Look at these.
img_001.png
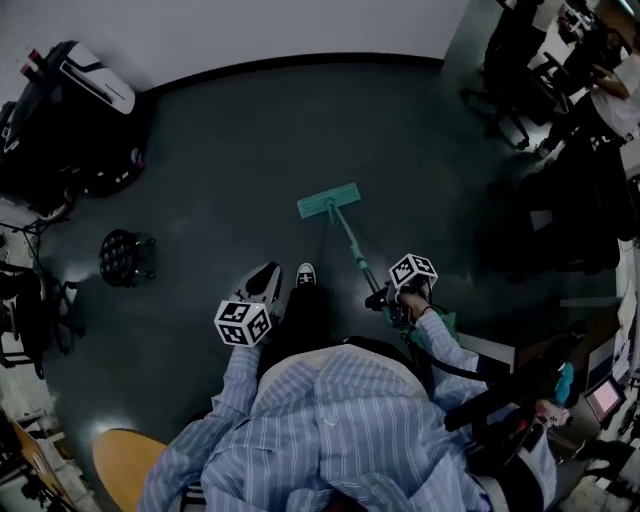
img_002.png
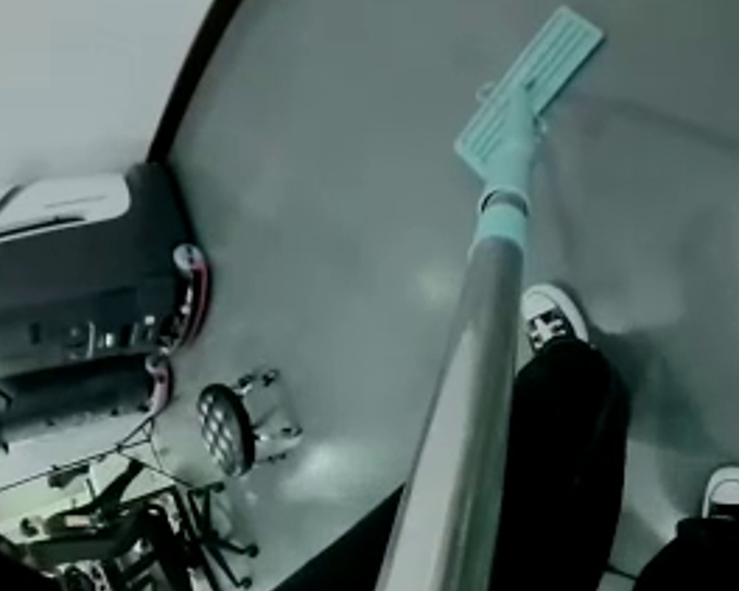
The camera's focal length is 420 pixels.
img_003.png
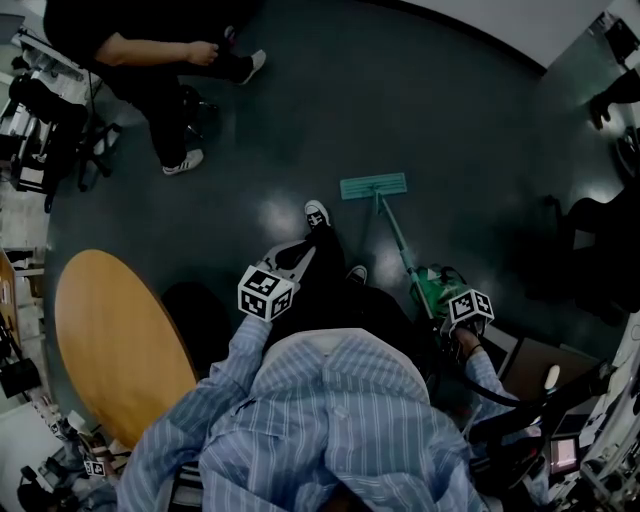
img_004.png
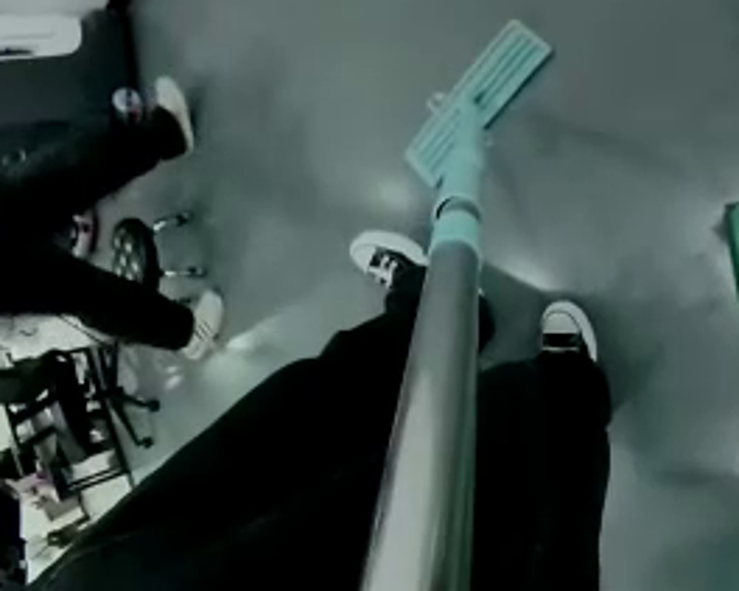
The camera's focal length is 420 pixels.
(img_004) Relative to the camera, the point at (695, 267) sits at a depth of 0.59 m.
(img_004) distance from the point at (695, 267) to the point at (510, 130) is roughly 0.42 m
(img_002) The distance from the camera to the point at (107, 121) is 1.65 m.
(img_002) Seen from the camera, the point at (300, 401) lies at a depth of 1.38 m.
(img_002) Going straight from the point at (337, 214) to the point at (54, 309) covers 1.09 m.
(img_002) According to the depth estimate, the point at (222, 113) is 1.61 m from the camera.
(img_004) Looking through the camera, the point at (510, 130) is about 0.79 m away.
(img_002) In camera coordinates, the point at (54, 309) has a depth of 1.39 m.
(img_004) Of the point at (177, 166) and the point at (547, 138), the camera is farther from the point at (177, 166).
